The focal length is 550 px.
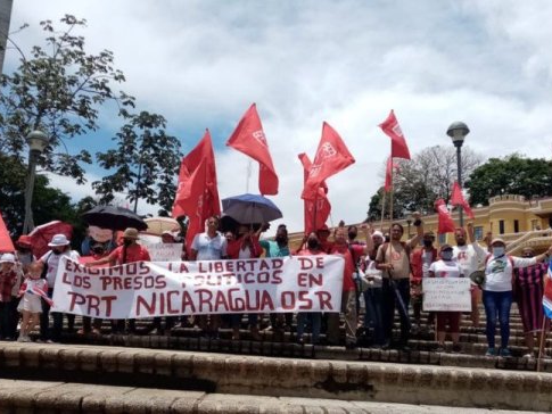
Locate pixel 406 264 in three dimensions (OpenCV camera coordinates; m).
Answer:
(1.81, 0.80, 7.69)

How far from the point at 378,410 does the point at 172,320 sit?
3.89m

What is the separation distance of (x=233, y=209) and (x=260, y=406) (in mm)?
5074

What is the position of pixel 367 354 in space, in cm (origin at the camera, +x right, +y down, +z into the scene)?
(115, 186, 701)

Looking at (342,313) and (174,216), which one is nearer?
(342,313)

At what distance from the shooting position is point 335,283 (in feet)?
23.1

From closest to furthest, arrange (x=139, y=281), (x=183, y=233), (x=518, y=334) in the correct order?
(x=139, y=281), (x=518, y=334), (x=183, y=233)

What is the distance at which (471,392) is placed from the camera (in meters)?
5.44

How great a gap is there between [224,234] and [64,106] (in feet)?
42.7

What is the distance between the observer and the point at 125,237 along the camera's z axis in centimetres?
759

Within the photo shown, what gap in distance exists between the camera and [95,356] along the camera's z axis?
217 inches

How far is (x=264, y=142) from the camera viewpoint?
8.66m

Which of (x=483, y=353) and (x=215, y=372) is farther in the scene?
(x=483, y=353)

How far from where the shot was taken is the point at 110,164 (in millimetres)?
20102

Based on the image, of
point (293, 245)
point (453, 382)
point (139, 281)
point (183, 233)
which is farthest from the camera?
point (293, 245)

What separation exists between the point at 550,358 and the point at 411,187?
4565 cm

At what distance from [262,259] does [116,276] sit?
198 centimetres

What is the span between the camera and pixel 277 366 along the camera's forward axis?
5439 millimetres

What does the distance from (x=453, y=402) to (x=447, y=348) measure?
238cm

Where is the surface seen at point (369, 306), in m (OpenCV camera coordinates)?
(1.33, 1.42, 7.90)

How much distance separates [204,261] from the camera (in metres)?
7.41

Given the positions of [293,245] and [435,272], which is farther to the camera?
[293,245]

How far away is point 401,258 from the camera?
7.68m
